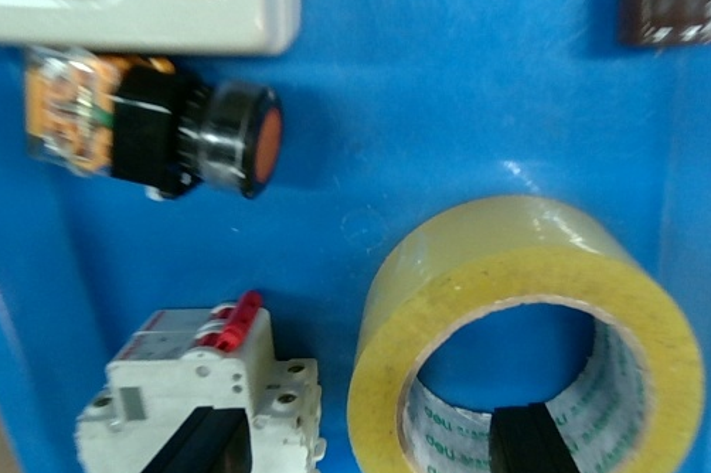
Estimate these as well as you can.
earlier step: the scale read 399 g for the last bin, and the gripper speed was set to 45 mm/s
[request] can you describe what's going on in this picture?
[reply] a blue surface with raised sides holds a yellowish roll of clear tape, a white circuit breaker with a red lever, and a pushbutton with an orange-red cap. part of a pale, smooth object shows at the top left and part of a dark brown one at the top right. black gripper fingers reach in from the bottom.
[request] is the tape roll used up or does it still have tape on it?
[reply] still has plenty of tape
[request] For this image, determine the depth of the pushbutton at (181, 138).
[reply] ~15.5 cm
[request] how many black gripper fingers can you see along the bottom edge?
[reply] two
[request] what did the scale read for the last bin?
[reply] the scale read 399 g for the last bin.
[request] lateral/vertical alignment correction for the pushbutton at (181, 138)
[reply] 5.3 cm left, then 8.8 cm up
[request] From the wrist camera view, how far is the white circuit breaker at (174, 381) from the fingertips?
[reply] ~6.7 cm
